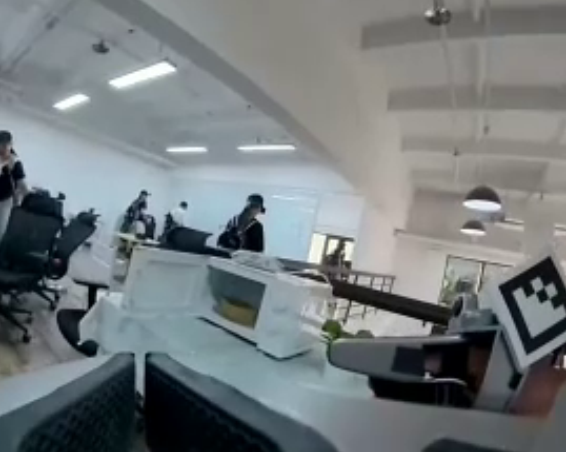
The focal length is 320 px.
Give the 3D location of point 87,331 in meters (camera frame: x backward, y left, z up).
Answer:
(-1.099, 0.750, -0.457)

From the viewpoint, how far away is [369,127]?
4.75 m

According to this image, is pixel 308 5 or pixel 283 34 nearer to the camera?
pixel 283 34

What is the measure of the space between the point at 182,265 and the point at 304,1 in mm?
2770

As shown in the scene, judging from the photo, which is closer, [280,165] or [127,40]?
[127,40]

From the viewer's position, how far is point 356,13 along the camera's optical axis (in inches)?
137.50

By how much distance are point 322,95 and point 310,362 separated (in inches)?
107.55

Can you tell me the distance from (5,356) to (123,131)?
475.1 cm

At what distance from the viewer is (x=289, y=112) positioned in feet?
8.63

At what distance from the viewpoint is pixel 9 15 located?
2.57 meters

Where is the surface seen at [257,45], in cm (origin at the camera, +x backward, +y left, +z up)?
(-214.4, 10.2, 128.7)

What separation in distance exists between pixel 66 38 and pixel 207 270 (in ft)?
14.83

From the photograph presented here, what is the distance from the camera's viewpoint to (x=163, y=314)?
1.13 meters

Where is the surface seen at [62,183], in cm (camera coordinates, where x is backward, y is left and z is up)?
(-480.8, 394.7, 74.6)

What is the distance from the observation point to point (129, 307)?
3.185ft

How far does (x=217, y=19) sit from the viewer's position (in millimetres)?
1751

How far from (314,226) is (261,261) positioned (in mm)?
4911

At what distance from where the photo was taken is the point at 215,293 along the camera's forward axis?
4.574 ft

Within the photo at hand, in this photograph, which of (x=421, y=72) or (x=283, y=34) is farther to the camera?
(x=421, y=72)

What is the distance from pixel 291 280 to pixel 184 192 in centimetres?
505.9

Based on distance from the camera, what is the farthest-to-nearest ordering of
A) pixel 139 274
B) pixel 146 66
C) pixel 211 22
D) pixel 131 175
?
pixel 131 175 → pixel 146 66 → pixel 211 22 → pixel 139 274

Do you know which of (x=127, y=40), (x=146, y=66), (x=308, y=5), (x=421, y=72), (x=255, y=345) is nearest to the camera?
(x=255, y=345)

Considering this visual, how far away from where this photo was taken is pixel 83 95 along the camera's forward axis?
14.149ft
